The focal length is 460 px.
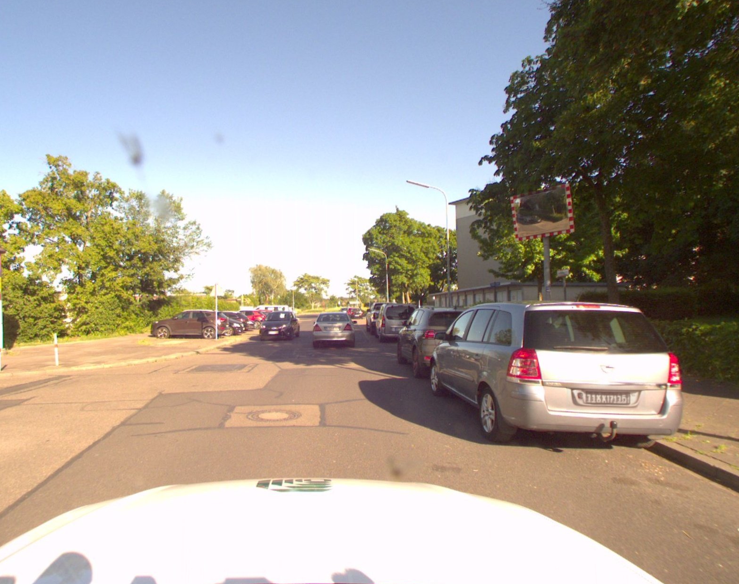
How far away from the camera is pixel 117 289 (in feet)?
79.7

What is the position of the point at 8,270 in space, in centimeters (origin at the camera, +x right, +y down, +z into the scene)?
(-1830, -108, 2042)

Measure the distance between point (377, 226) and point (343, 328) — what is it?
46.7 m

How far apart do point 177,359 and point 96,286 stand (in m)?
13.0

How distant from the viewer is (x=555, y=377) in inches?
194

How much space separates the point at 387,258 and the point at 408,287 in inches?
546

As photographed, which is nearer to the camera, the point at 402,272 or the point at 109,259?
the point at 109,259

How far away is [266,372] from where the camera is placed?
35.8ft

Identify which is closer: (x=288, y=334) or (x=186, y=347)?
(x=186, y=347)

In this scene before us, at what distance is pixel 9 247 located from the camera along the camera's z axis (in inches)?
812

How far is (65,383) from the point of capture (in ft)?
31.4

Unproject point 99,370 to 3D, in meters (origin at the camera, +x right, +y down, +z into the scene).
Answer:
(-7.59, 2.18, 11.69)

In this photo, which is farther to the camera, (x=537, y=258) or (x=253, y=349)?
(x=537, y=258)

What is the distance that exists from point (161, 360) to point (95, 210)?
16276 millimetres

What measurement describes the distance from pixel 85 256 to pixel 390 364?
18864 millimetres

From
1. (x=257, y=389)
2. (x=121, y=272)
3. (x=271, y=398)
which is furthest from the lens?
(x=121, y=272)

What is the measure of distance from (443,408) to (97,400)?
19.7ft

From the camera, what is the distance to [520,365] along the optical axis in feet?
16.5

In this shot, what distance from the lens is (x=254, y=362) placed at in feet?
43.0

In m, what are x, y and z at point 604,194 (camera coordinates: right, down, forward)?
(6.65, -2.77, 14.95)

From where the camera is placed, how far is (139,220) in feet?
97.7

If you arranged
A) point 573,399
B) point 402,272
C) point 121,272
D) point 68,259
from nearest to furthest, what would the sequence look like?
point 573,399 < point 68,259 < point 121,272 < point 402,272

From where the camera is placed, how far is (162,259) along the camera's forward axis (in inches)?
1167
